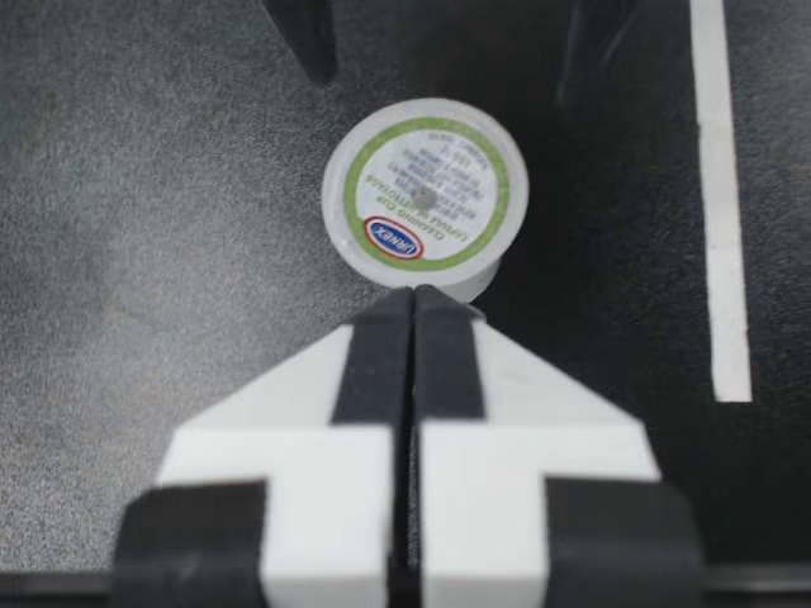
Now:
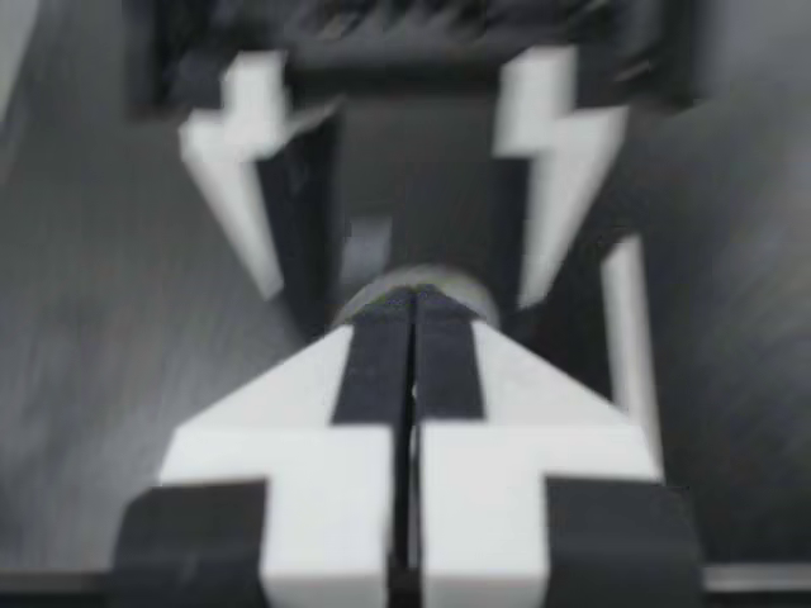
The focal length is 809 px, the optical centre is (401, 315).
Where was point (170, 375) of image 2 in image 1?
[122, 90]
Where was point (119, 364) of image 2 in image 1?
[58, 74]
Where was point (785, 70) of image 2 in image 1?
out of view
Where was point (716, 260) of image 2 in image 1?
out of view
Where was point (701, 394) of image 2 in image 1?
[805, 131]
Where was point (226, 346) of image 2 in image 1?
[193, 55]
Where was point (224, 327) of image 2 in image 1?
[192, 31]
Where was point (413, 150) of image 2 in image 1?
out of view
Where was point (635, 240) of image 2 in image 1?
out of view
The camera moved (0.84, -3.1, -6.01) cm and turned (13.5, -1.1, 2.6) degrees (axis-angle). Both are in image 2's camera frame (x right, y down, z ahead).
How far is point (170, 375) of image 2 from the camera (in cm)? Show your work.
Same point in image 1: (122, 90)
Lens distortion: small
Corrected for the turn = (122, 90) rotated by (-13.5, 1.1, -2.6) degrees = (143, 299)
Shift in y = 299 - 375 = -76 px
Pixels from centre = 299 - 315 = -16 px
Depth = (focal length · move down - pixels from centre · move ahead) / shift = (809 · (-3.1) - (-16) · (-6.01)) / (-76) = (-2507.9 - 96.16) / (-76) = -2604.06 / (-76) = 34.3 cm
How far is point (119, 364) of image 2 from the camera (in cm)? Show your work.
Same point in image 1: (58, 74)
Lens distortion: small
Corrected for the turn = (58, 74) rotated by (-13.5, 1.1, -2.6) degrees = (83, 287)
Shift in y = 287 - 364 = -77 px
Pixels from centre = 287 - 315 = -28 px
Depth = (focal length · move down - pixels from centre · move ahead) / shift = (809 · (-3.1) - (-28) · (-6.01)) / (-77) = (-2507.9 - 168.28) / (-77) = -2676.18 / (-77) = 34.8 cm
